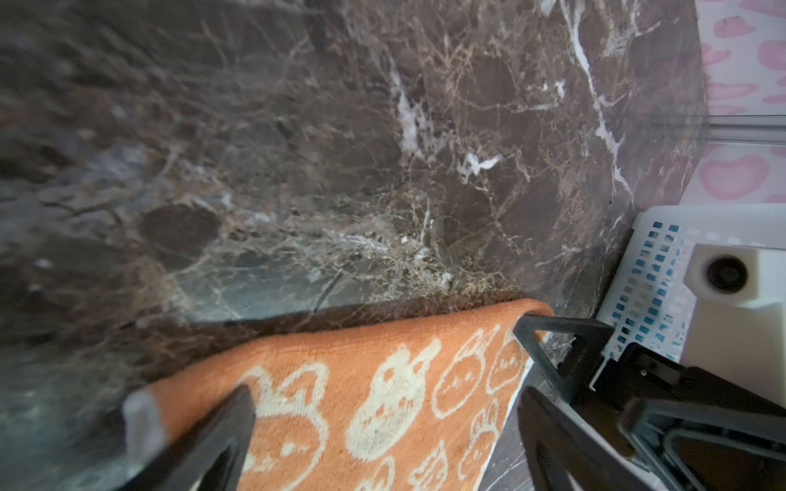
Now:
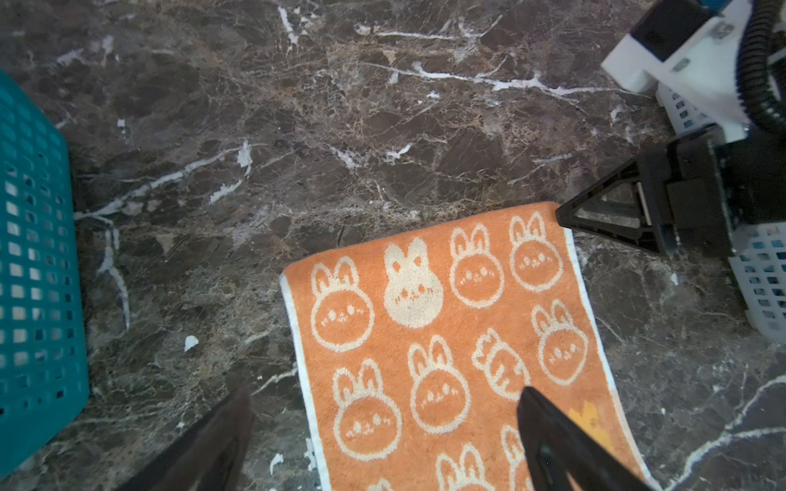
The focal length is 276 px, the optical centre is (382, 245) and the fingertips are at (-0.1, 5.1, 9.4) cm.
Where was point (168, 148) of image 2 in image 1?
out of view
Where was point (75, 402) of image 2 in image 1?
out of view
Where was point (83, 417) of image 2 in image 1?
out of view
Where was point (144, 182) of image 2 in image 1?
out of view
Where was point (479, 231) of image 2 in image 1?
[492, 331]
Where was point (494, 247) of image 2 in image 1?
[490, 348]
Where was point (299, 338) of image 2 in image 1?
out of view
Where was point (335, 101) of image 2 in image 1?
out of view
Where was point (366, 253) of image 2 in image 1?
[357, 360]
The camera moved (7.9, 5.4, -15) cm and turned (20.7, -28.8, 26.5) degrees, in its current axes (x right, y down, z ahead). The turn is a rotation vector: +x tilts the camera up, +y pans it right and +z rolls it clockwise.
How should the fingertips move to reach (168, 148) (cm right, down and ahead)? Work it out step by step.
In image 1: out of view, so can't triangulate
Depth by eye: about 22.4 cm
Right of the camera: about -17.4 cm
Down from the camera: about -7.4 cm
From the fingertips = (right, down, depth) - fingertips = (-17.4, -7.4, 22.4) - (-0.1, 5.1, 9.4) = (-17.3, -12.5, 13.0) cm
Between the fingers? no
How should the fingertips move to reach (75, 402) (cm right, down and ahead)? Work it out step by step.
In image 1: out of view, so can't triangulate
Depth by eye: about 17.1 cm
Right of the camera: about -19.1 cm
Down from the camera: about 9.2 cm
From the fingertips = (right, down, depth) - fingertips = (-19.1, 9.2, 17.1) - (-0.1, 5.1, 9.4) = (-19.0, 4.1, 7.7) cm
Between the fingers? no
